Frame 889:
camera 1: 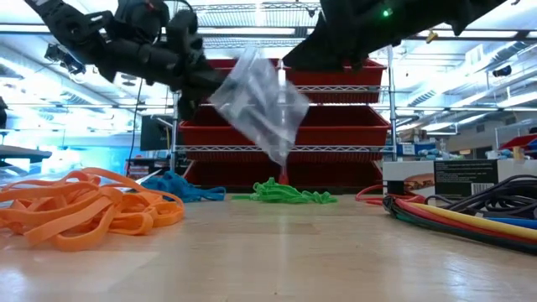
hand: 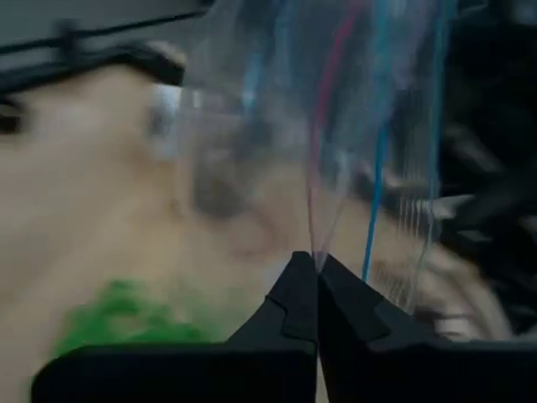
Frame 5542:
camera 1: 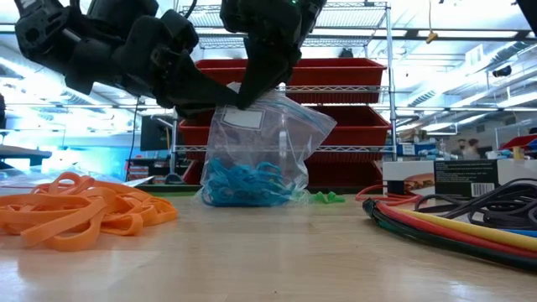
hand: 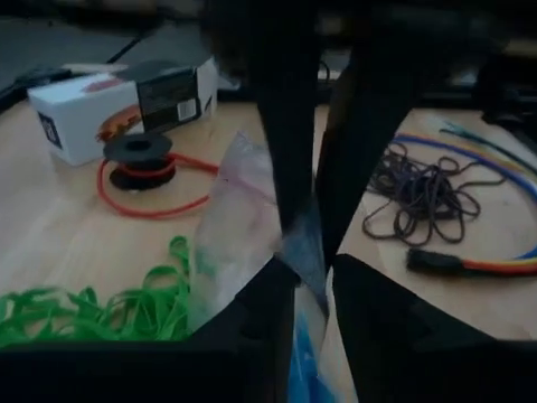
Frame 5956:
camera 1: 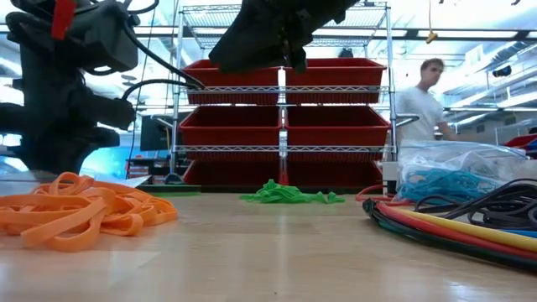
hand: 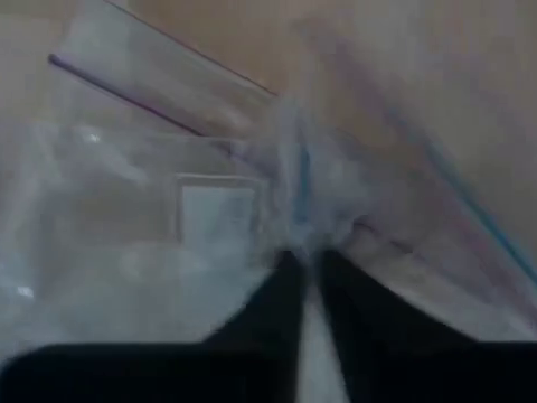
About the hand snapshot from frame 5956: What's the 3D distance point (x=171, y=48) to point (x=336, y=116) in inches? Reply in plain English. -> 1.8 in
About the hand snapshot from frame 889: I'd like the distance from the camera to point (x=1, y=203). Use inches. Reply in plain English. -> Around 11.7 in.
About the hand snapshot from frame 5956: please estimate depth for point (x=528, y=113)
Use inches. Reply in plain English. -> Roughly 3.6 in.
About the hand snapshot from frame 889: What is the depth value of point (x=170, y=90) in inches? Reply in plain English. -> It's about 16.7 in away.
